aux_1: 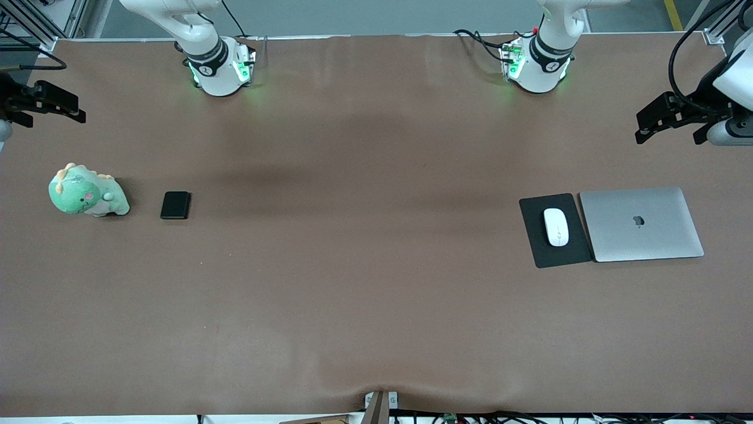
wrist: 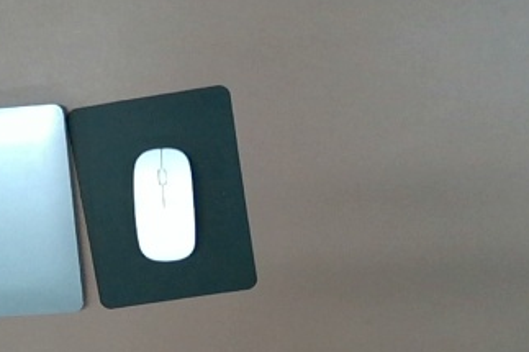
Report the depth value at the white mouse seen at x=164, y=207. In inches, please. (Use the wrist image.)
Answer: approx. 24.6 in
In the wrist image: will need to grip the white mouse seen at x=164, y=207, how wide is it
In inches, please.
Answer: approx. 2.3 in
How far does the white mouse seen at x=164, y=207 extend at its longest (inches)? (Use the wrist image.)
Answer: approx. 4.4 in
